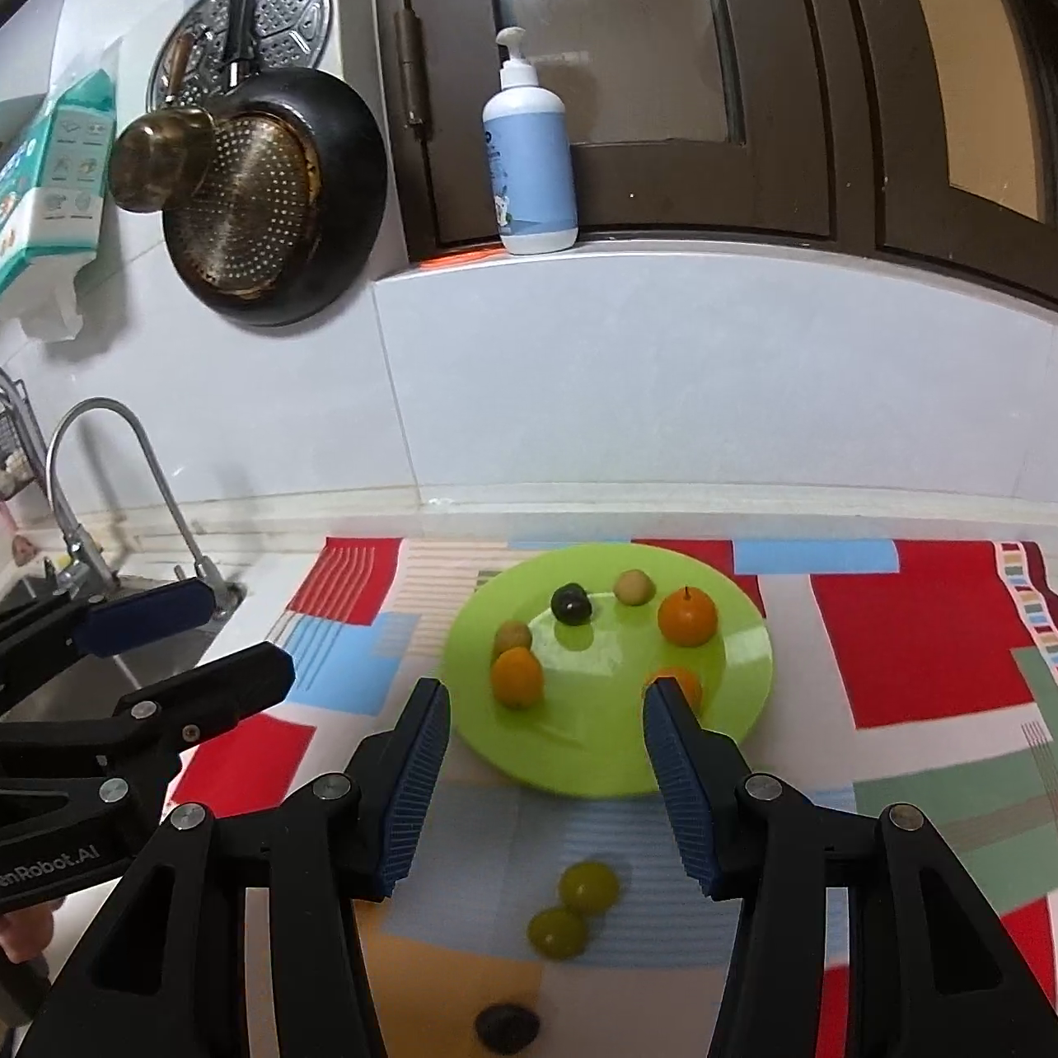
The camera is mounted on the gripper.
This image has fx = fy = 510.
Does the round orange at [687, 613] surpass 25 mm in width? yes
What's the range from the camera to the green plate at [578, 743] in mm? Roughly 282 mm.
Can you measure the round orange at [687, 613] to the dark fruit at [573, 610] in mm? Approximately 80 mm.
